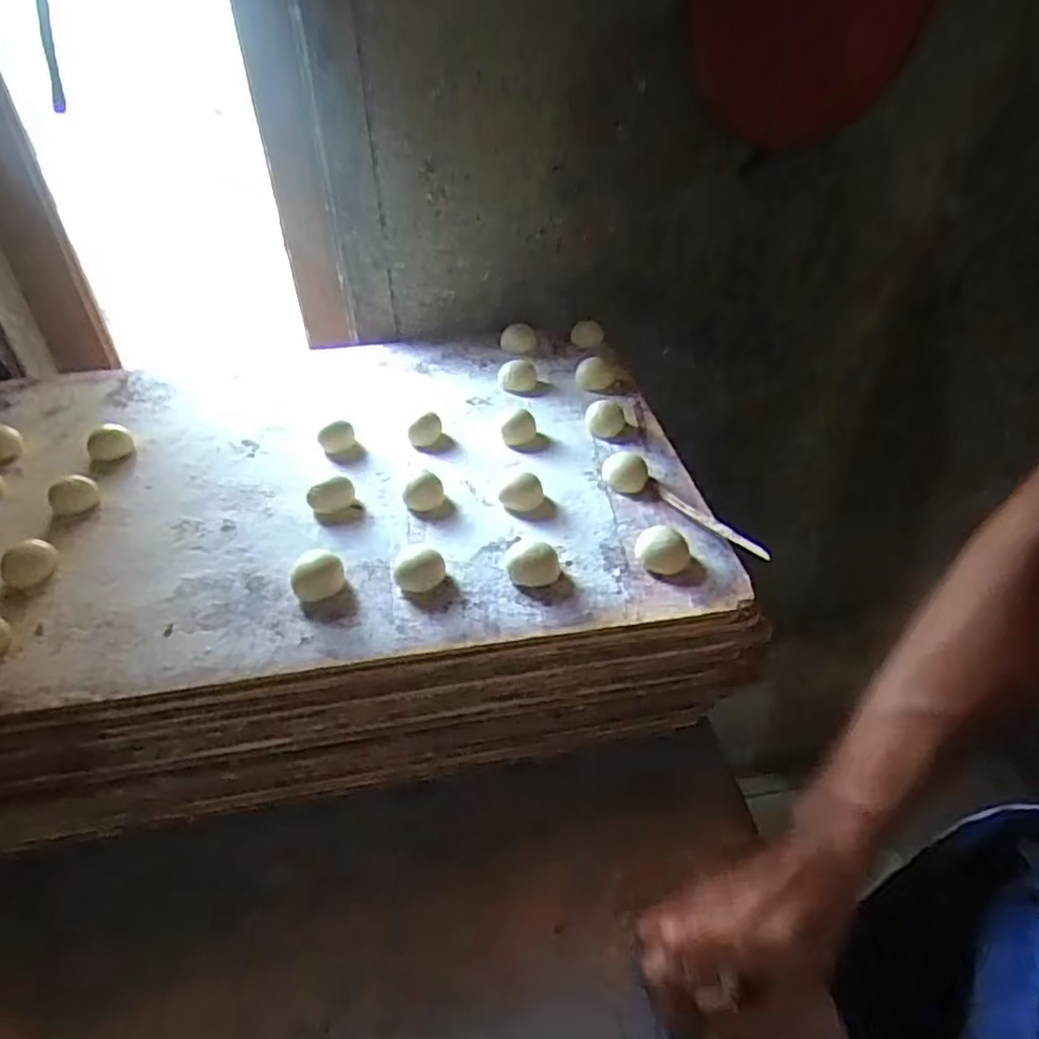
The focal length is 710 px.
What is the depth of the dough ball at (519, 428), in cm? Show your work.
Endpoints: (519, 408), (519, 447)
True size ~ 3.2 cm
Size in the image = 447 - 408 = 39 px
Depth = focal length * true size / size in the image = 710 * 3.2 / 39 = 58.3 cm
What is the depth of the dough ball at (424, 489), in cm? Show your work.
Endpoints: (402, 497), (446, 497)
True size ~ 3.3 cm
Size in the image = 446 - 402 = 44 px
Depth = focal length * true size / size in the image = 710 * 3.3 / 44 = 53.2 cm
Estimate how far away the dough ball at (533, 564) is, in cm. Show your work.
Endpoints: (505, 565), (560, 565)
True size ~ 3.6 cm
Size in the image = 560 - 505 = 55 px
Depth = focal length * true size / size in the image = 710 * 3.6 / 55 = 46.5 cm
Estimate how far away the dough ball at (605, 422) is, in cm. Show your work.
Endpoints: (584, 419), (626, 419)
True size ~ 3.5 cm
Size in the image = 626 - 584 = 42 px
Depth = focal length * true size / size in the image = 710 * 3.5 / 42 = 59.2 cm
